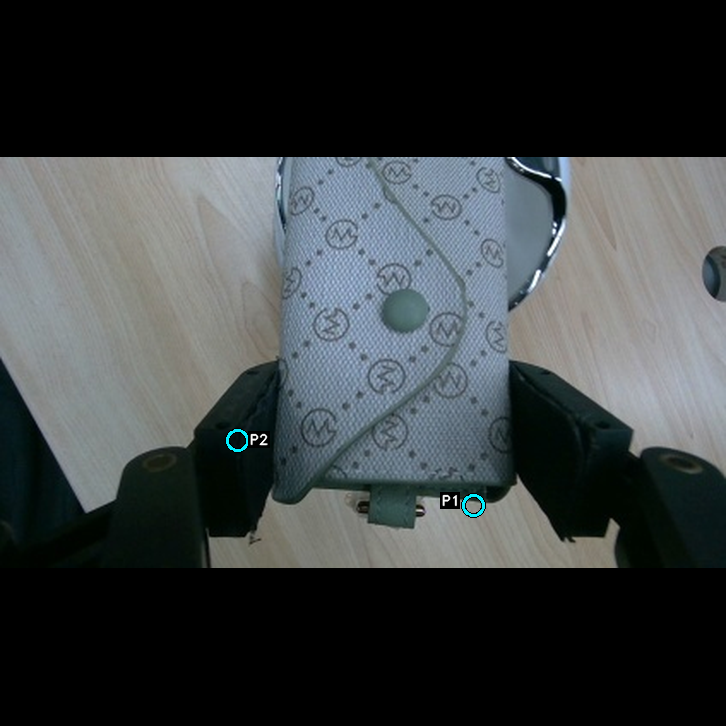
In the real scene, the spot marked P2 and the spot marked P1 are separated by 0.24 m, point to point.
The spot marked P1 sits 0.26 m from the camera.
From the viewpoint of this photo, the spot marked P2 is 0.06 m away.
